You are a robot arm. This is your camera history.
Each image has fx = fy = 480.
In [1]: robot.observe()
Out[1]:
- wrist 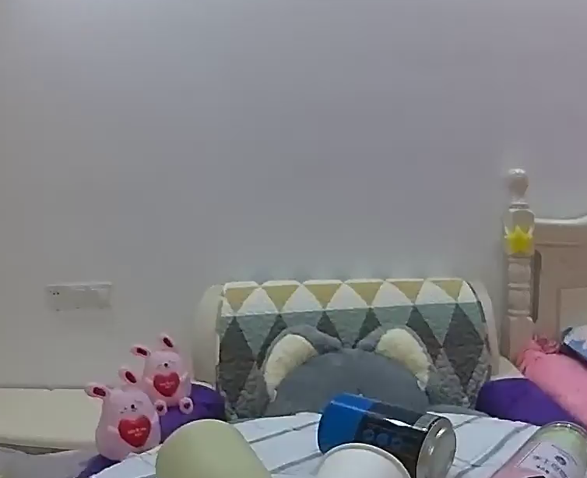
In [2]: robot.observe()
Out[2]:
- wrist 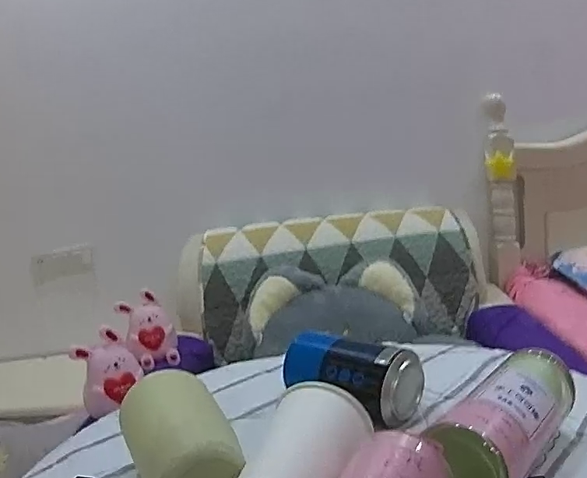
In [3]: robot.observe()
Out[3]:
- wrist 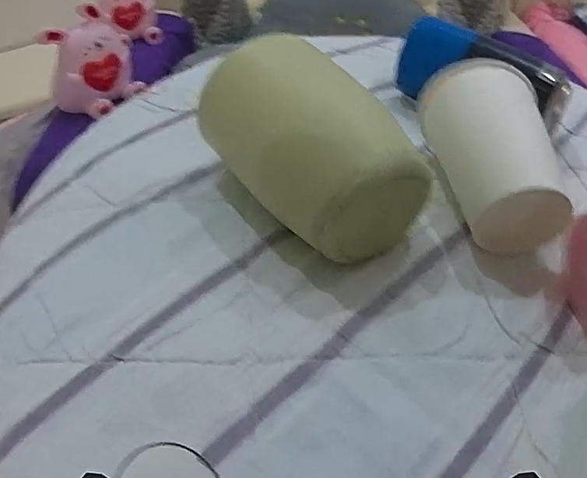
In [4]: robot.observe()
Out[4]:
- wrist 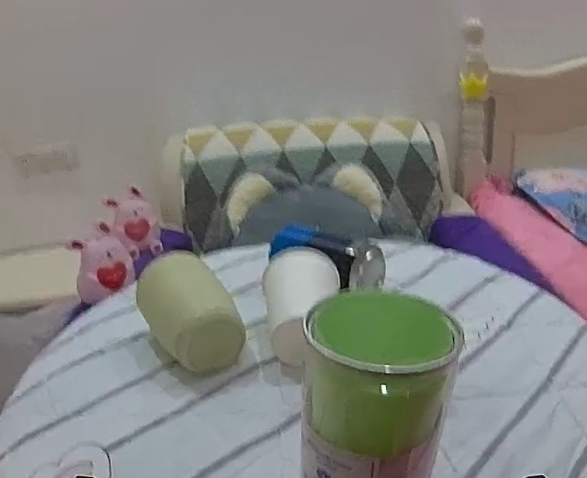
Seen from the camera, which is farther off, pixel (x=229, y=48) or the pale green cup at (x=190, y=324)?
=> pixel (x=229, y=48)
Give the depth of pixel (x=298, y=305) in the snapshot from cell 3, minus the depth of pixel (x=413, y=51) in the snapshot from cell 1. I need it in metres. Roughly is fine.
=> -1.1
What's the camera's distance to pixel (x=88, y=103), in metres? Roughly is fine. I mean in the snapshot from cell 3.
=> 0.6
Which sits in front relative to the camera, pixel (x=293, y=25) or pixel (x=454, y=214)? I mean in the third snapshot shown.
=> pixel (x=454, y=214)
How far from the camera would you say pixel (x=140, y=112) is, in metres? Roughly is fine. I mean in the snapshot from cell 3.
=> 0.3
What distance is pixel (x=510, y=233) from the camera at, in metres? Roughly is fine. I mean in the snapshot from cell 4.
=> 1.1
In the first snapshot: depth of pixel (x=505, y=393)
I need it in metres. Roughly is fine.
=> 0.9
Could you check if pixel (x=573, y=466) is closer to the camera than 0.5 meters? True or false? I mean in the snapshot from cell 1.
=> true
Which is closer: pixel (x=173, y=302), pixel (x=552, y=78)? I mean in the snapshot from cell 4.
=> pixel (x=173, y=302)
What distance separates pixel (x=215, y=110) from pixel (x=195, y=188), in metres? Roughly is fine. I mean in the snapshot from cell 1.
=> 0.2
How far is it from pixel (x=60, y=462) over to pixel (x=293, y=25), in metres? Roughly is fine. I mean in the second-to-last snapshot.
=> 0.8
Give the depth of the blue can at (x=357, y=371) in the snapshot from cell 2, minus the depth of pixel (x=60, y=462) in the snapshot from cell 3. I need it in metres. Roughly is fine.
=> 0.2
